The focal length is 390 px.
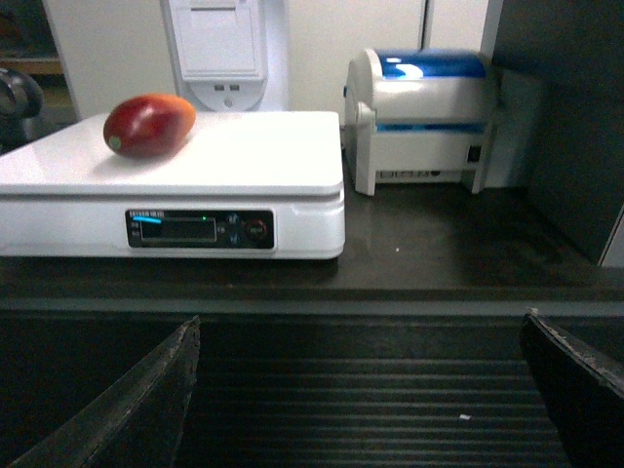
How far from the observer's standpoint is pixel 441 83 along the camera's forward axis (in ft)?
1.517

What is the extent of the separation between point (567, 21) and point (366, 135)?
225mm

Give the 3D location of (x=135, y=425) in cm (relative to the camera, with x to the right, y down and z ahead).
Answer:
(-3.3, 3.3, 7.0)

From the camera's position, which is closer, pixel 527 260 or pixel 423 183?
pixel 527 260

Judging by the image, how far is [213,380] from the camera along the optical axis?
0.401 m

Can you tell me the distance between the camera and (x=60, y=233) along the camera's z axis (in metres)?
0.353

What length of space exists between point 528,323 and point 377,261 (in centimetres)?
29.3

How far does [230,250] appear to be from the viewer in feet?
1.143

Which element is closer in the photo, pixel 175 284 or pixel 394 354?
pixel 175 284

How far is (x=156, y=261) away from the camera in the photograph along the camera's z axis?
38.3cm

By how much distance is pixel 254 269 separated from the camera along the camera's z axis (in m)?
0.373

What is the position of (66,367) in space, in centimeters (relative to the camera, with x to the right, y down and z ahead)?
(-25.5, 12.6, 39.4)

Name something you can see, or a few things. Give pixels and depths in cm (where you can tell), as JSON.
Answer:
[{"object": "mango", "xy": [149, 123], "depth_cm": 36.0}, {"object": "scale", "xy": [254, 161]}]

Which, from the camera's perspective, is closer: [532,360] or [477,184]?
[532,360]

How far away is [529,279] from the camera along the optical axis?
0.360m

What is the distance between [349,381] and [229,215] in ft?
0.685

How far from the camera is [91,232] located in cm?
35.2

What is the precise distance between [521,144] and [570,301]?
0.234 m
